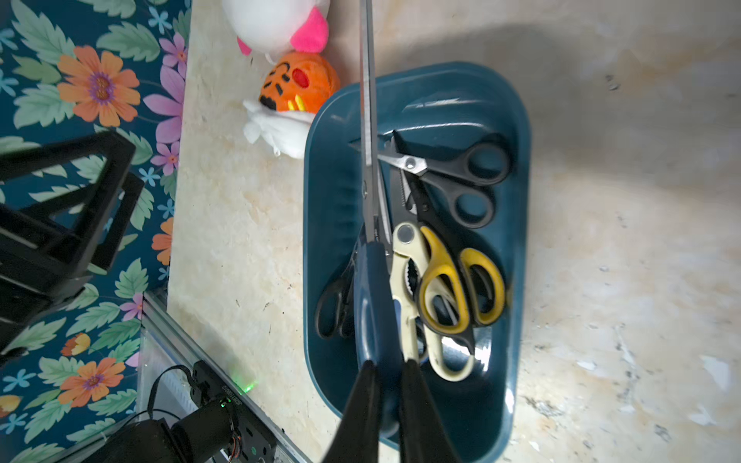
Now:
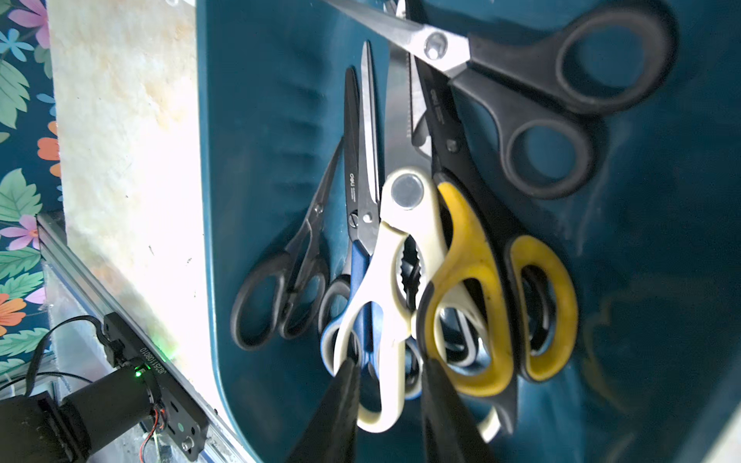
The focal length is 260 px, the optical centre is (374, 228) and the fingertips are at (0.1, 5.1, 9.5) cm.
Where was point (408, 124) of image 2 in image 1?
[402, 200]
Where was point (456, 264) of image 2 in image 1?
[433, 267]
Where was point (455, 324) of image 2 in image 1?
[443, 307]
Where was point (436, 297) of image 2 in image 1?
[424, 286]
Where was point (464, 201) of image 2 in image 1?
[434, 234]
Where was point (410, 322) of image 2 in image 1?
[415, 307]
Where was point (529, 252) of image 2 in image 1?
[472, 257]
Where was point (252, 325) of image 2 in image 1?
[325, 325]
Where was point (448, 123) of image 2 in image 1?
[421, 197]
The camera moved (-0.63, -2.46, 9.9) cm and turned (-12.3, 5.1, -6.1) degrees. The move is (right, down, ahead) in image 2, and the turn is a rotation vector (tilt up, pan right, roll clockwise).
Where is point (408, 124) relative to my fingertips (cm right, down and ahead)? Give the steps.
Same point in image 1: (402, 200)
Lens distortion: small
Corrected for the turn = (402, 200) rotated by (12.3, -5.1, 6.1) degrees = (385, 144)
Disparity in x = 385 - 408 = -23 px
Pixels from centre = 385 - 374 = 11 px
Depth = (focal length * move right - pixels from centre * move ahead) / disparity = (260 * (-0.63) - 11 * 9.9) / (-23) = (-163.8 - 108.9) / (-23) = -272.7 / (-23) = 11.9 cm
Right of the camera ≈ 1.5 cm
Down from the camera ≈ -4.4 cm
Offset = (right, down, depth) - fingertips = (1.5, -4.4, 11.9) - (0.1, 5.1, 9.5) = (1.4, -9.5, 2.4) cm
Would closing now pinch that exact spot? no
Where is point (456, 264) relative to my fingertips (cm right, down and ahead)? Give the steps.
Same point in image 1: (433, 267)
Lens distortion: small
Corrected for the turn = (433, 267) rotated by (12.3, -5.1, 6.1) degrees = (407, 215)
Disparity in x = 407 - 456 = -49 px
Pixels from centre = 407 - 374 = 33 px
Depth = (focal length * move right - pixels from centre * move ahead) / disparity = (260 * (-0.63) - 33 * 9.9) / (-49) = (-163.8 - 326.7) / (-49) = -490.5 / (-49) = 10.0 cm
Right of the camera = (x - centre x) * depth / focal length = (456 - 374) * 10.0 / 260 = 3.2 cm
Down from the camera = (y - centre y) * depth / focal length = (264 - 228) * 10.0 / 260 = 1.4 cm
Offset = (right, down, depth) - fingertips = (3.2, 1.4, 10.0) - (0.1, 5.1, 9.5) = (3.1, -3.7, 0.5) cm
Would closing now pinch that exact spot? no
